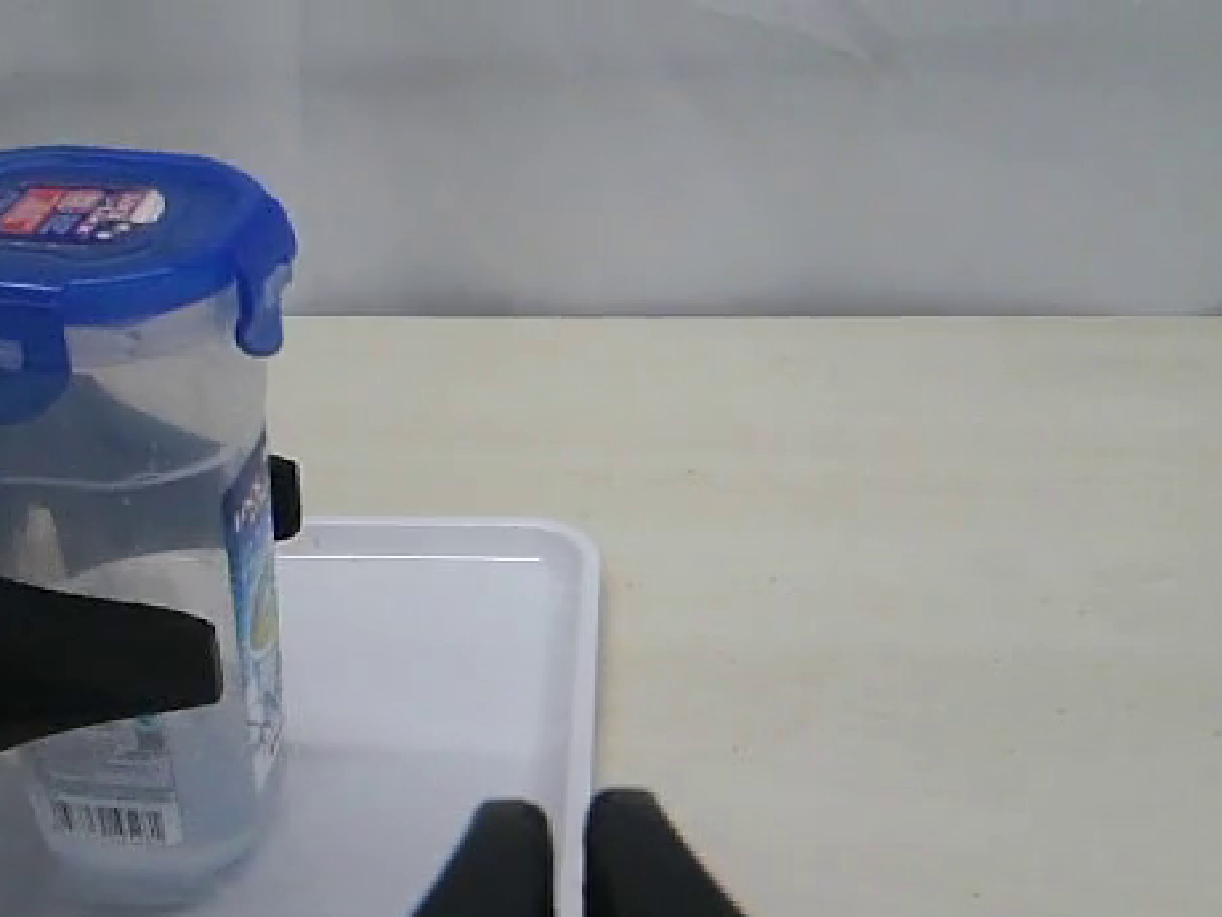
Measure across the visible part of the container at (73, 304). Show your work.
True size ≈ 18.2 cm
Edges: (28, 149), (267, 811)
Size in the image = √((267 − 28)² + (811 − 149)²) = 704 px
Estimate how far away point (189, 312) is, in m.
0.257
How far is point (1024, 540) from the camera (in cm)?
51.2
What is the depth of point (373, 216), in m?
0.701
